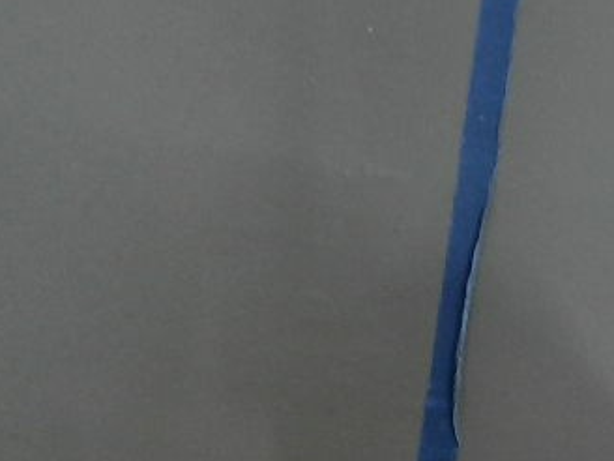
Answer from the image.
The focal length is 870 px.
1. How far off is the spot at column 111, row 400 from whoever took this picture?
The spot at column 111, row 400 sits about 0.220 m away.
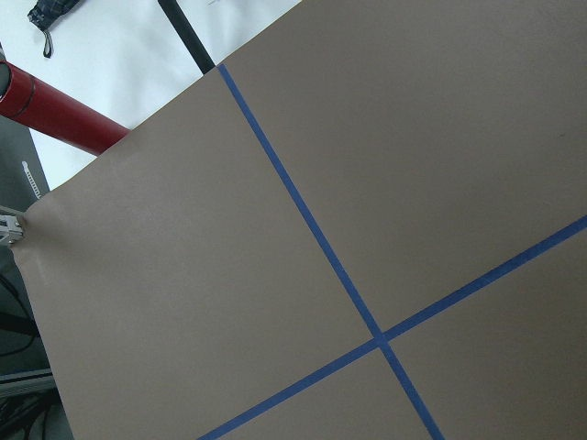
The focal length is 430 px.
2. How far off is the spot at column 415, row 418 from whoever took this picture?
The spot at column 415, row 418 sits about 0.413 m away.
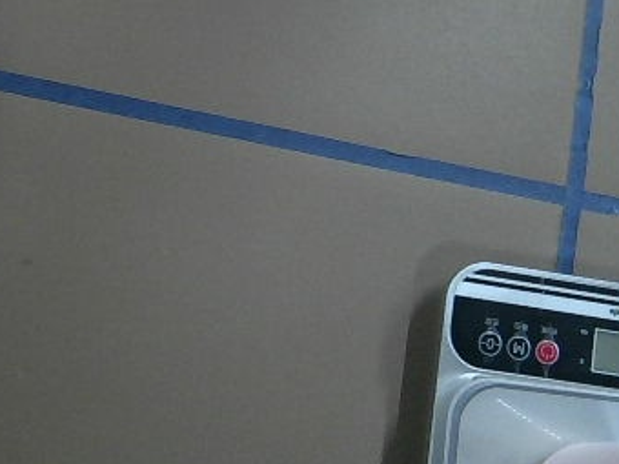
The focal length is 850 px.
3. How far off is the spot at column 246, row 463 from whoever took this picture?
The spot at column 246, row 463 sits about 0.407 m away.
